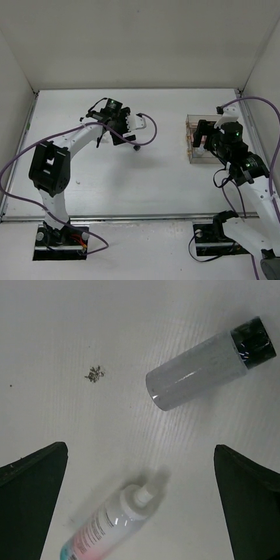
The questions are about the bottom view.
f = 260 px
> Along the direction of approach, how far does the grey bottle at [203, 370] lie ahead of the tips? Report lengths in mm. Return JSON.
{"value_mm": 58}
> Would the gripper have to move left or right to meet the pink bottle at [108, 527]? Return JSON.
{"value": "left"}
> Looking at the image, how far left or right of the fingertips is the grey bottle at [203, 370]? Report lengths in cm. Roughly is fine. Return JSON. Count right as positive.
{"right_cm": 4}
